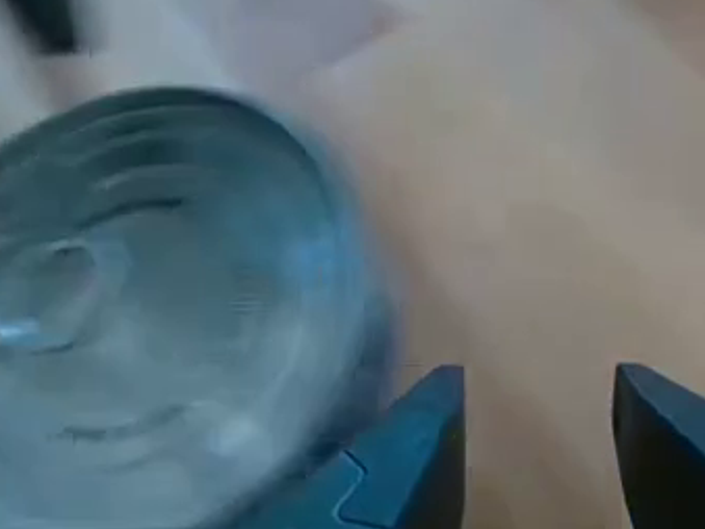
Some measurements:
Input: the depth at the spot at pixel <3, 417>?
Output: 0.118 metres
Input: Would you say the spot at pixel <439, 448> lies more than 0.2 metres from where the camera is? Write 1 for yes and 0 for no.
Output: 0
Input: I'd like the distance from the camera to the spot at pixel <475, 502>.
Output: 0.124 metres
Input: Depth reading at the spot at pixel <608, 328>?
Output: 0.130 metres
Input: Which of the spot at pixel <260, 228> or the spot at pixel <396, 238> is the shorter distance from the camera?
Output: the spot at pixel <260, 228>
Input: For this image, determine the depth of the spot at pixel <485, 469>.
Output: 0.126 metres
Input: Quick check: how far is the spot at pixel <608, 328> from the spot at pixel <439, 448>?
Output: 0.070 metres
